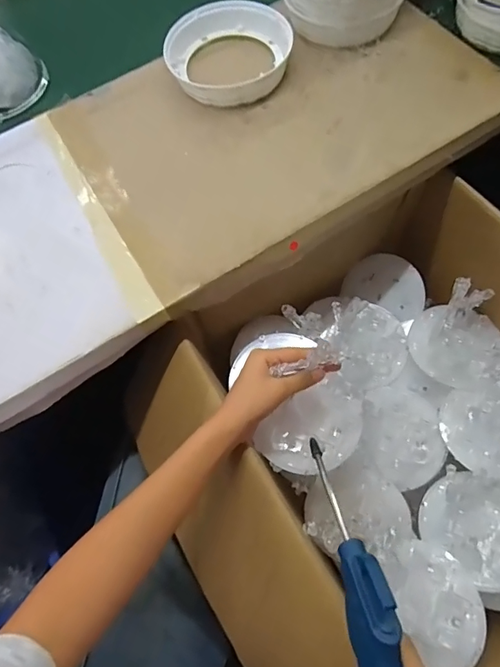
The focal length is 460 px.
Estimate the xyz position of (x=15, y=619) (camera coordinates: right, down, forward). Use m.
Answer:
(-0.170, 0.207, 0.333)

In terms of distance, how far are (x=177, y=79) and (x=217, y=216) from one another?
0.20 m

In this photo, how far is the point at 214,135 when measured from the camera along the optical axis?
20.89 inches

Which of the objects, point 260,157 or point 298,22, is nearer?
point 260,157

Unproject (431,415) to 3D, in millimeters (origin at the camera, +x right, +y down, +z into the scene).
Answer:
(237, 107, 596)

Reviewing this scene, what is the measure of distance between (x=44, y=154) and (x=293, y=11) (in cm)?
36.6

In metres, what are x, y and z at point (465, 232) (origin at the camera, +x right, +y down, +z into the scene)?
(0.280, -0.131, 0.592)

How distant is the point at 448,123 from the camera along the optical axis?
1.687 feet

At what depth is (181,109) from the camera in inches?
21.49

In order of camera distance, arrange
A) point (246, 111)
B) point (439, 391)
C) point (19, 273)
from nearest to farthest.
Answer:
point (19, 273)
point (246, 111)
point (439, 391)

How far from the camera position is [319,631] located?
417 mm

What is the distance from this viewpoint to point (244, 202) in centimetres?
49.6

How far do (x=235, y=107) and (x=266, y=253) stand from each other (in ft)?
0.66

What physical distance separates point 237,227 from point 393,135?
21.0 cm

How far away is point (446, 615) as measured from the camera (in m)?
0.50

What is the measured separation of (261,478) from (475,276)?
40.1 centimetres

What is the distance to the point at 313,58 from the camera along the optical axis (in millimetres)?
579

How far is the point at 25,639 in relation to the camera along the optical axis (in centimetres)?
31.5

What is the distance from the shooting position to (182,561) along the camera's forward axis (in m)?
0.56

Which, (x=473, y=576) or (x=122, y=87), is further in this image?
(x=122, y=87)

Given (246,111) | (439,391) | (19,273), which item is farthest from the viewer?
(439,391)

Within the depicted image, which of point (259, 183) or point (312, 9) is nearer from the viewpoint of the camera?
point (259, 183)

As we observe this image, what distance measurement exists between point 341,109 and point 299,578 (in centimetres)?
50.7
